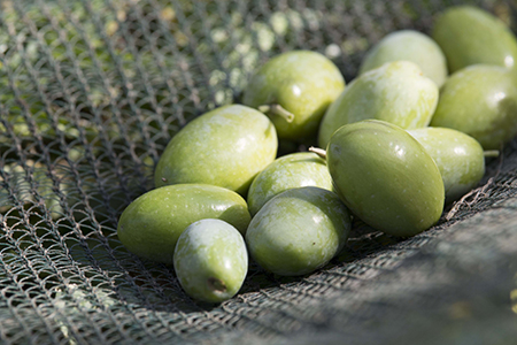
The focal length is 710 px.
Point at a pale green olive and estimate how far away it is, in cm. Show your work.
Position in the image: (175, 216)
Endpoints: (117, 234), (241, 197)
Apparent size = √((241 - 117)² + (234 - 197)²) = 129 px
Physical size ≈ 2.3 cm
Depth = focal length × physical size / apparent size = 710 × 2.3 / 129 = 12.7 cm
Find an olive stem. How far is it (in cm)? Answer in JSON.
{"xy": [277, 112], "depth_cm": 15.0}
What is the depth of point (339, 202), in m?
0.13
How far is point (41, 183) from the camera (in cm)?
15.0
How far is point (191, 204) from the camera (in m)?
0.13
